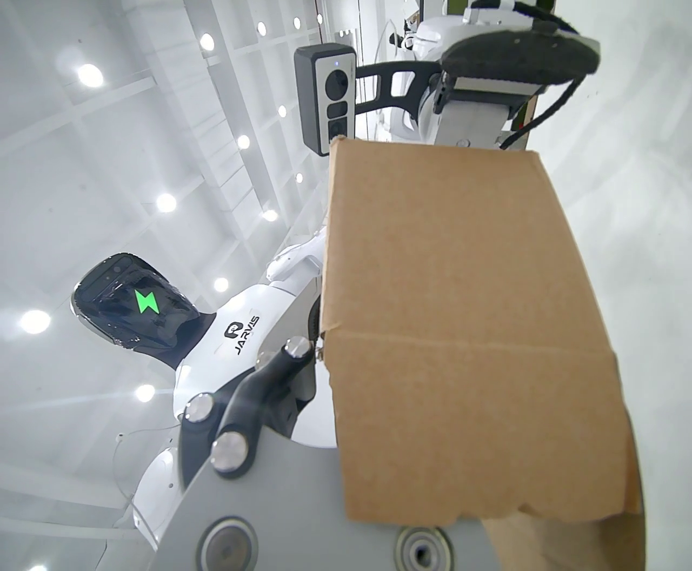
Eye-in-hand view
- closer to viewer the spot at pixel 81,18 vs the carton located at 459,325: carton located at 459,325
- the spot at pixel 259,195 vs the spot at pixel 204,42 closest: spot at pixel 204,42
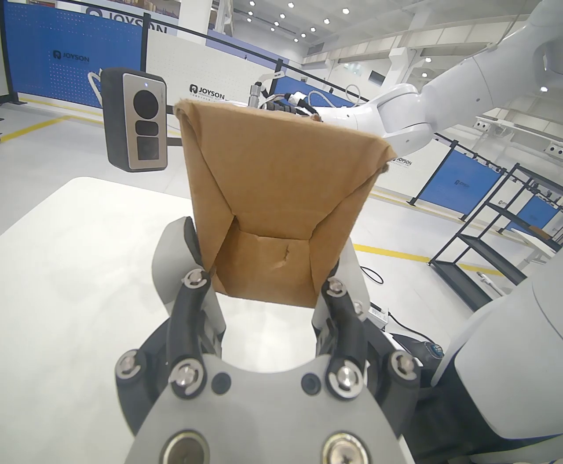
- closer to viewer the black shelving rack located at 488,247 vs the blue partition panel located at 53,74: black shelving rack
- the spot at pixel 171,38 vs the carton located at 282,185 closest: carton located at 282,185
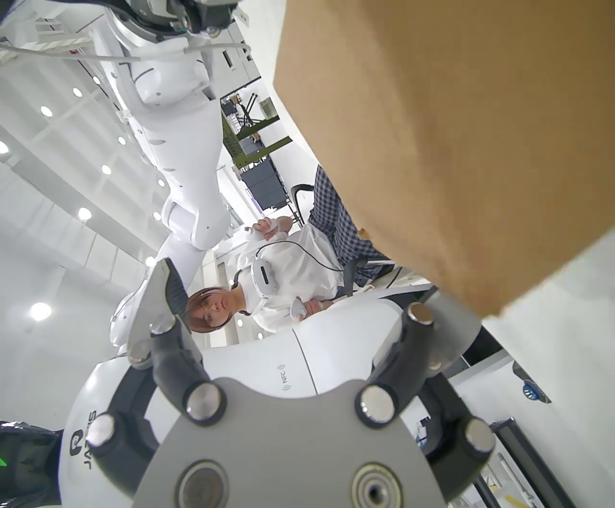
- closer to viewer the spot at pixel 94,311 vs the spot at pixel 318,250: spot at pixel 318,250
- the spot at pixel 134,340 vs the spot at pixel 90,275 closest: spot at pixel 134,340
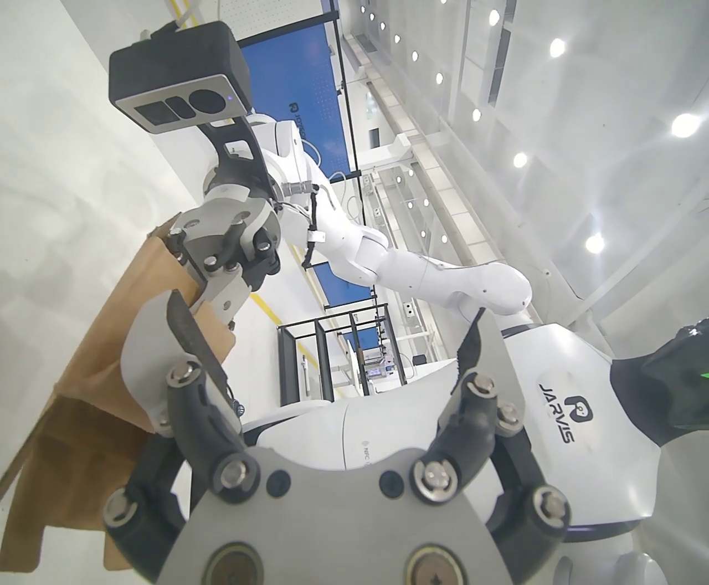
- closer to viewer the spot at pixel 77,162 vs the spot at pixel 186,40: spot at pixel 186,40
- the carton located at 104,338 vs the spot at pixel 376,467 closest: spot at pixel 376,467
